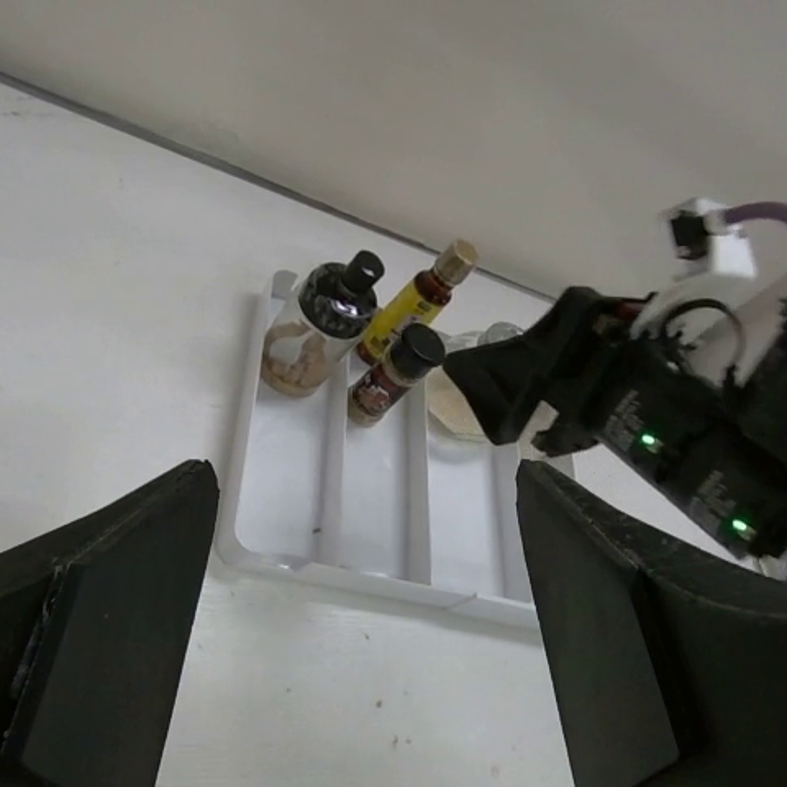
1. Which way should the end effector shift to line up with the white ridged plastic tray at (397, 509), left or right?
Right.
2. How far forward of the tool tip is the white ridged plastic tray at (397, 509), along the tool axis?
19.1 centimetres.
